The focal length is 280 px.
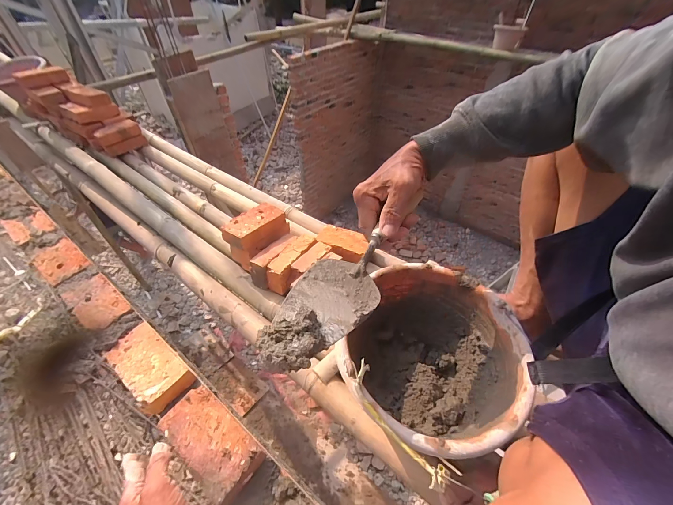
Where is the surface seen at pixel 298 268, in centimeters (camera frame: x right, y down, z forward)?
(-8.7, 3.7, 65.3)

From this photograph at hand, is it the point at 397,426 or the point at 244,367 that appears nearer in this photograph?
the point at 397,426

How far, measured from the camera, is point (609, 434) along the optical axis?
0.172m

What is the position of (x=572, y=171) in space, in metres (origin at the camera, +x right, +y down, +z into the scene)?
(0.345, -0.119, 0.416)

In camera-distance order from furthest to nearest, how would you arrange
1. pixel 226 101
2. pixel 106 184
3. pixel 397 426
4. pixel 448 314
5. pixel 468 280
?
1. pixel 226 101
2. pixel 106 184
3. pixel 448 314
4. pixel 468 280
5. pixel 397 426

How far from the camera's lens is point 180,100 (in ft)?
5.581

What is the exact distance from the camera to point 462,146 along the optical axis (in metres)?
0.356

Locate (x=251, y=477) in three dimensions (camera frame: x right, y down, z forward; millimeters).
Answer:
(-123, 326, 411)

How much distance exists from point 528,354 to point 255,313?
53.7 centimetres

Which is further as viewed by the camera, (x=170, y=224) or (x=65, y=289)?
(x=170, y=224)

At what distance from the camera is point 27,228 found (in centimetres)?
69.2

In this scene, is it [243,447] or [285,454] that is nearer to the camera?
[243,447]

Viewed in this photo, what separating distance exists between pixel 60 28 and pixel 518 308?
108.59 inches

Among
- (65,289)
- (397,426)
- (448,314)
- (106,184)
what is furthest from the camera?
(106,184)

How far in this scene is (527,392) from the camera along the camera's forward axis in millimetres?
351

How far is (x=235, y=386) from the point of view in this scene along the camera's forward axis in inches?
89.67

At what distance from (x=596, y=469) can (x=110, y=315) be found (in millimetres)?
694

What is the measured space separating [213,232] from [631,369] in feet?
2.894

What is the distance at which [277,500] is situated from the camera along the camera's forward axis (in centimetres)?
40.3

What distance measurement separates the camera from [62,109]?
3.450ft

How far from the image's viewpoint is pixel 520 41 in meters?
2.065

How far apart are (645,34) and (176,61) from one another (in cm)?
193.0

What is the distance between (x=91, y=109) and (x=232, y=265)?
88.1cm
